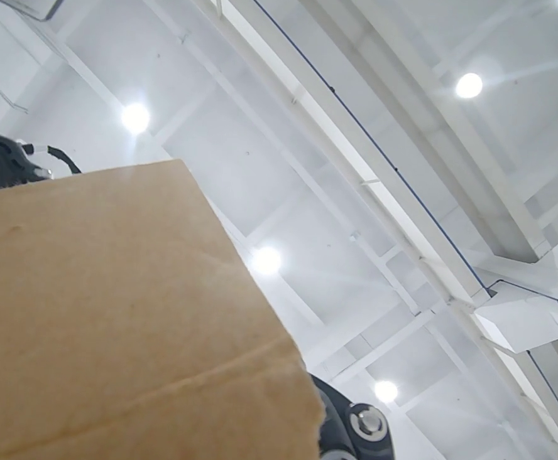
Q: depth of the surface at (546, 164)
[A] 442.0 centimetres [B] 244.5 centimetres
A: A
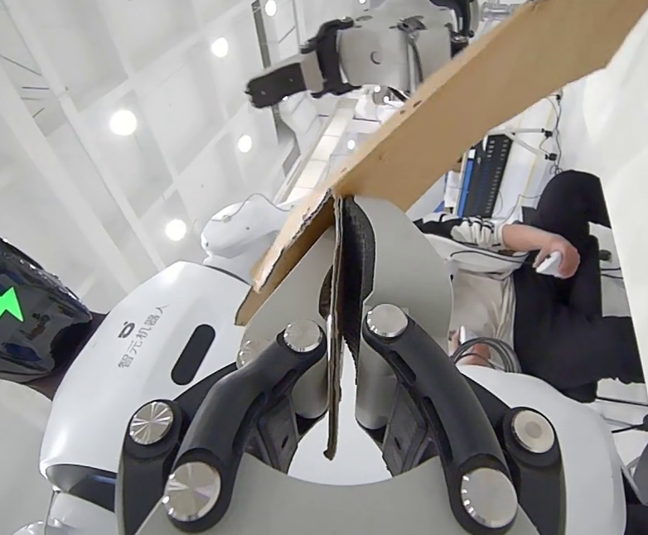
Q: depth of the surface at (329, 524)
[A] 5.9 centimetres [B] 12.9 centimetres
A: A
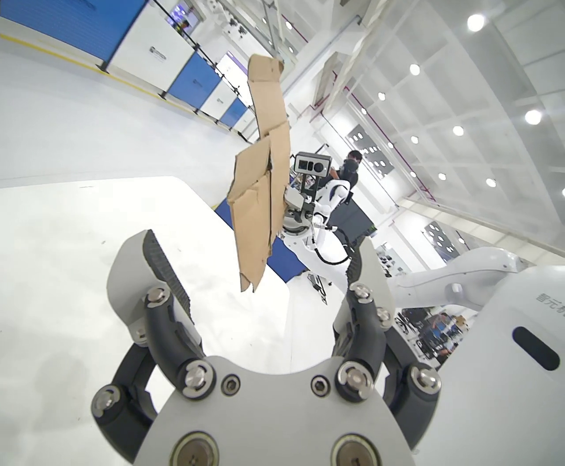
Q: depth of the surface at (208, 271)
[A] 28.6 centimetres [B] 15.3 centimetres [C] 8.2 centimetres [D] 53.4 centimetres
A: D
